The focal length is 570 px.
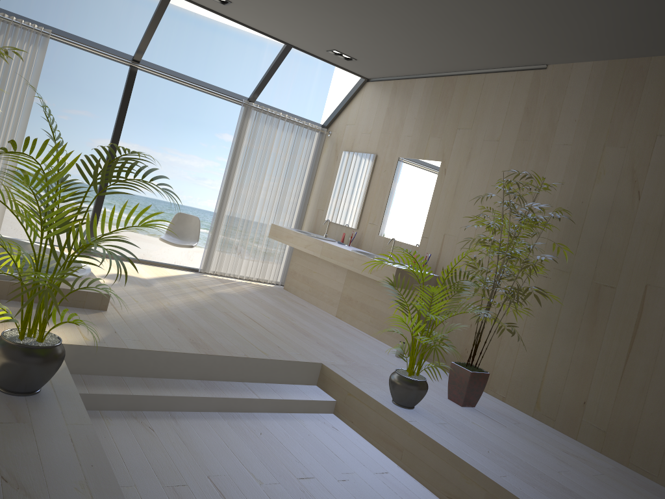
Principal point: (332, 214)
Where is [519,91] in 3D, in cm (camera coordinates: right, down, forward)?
(163, -107, 502)

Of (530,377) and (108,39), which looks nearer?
(530,377)

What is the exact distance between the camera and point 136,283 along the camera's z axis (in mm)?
5324

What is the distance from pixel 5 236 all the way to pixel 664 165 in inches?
209

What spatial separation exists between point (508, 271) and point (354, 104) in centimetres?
361

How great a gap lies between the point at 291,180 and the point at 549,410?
4.12 m

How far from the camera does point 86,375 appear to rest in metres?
3.33

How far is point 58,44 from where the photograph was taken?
581 inches

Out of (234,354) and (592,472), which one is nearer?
(592,472)

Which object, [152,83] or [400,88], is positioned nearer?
[400,88]

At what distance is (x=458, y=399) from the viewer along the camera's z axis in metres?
4.10

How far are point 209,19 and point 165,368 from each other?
14.6 meters

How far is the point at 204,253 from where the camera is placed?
6.72 metres

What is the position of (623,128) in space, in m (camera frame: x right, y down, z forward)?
(2.11, -0.63, 4.18)

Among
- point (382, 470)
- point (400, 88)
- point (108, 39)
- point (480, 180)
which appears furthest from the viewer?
point (108, 39)

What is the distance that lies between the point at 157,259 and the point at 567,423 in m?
14.1

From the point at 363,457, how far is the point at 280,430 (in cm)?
53

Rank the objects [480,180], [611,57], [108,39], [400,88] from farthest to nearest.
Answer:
[108,39]
[400,88]
[480,180]
[611,57]

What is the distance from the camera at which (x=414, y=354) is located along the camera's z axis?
146 inches

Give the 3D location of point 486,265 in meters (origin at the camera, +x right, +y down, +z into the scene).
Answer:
(1.32, 0.43, 4.92)

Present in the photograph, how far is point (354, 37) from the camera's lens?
5.45 metres

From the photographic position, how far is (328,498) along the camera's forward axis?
2.84 meters

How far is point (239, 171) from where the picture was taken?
6.77m
